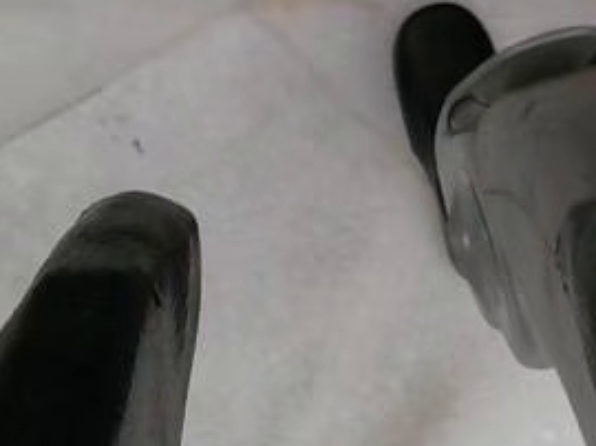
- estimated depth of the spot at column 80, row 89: 25.0 inches
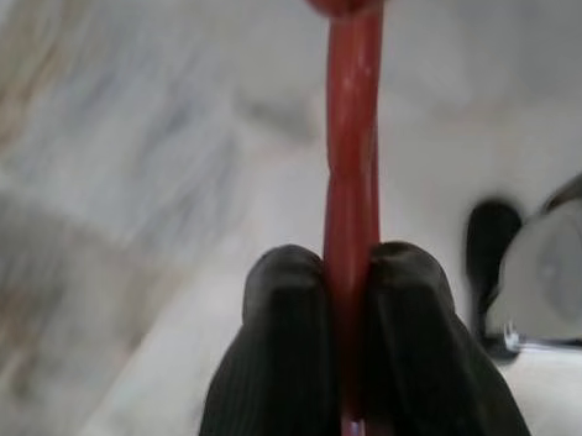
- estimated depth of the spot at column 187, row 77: 26.6 inches
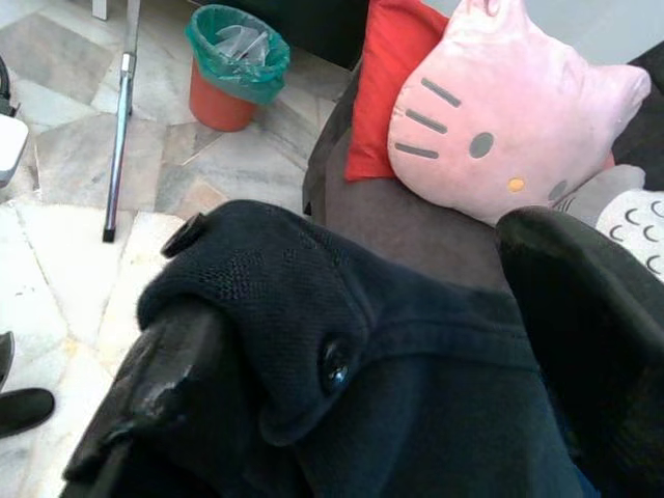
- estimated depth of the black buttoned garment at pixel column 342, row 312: 3.1 inches
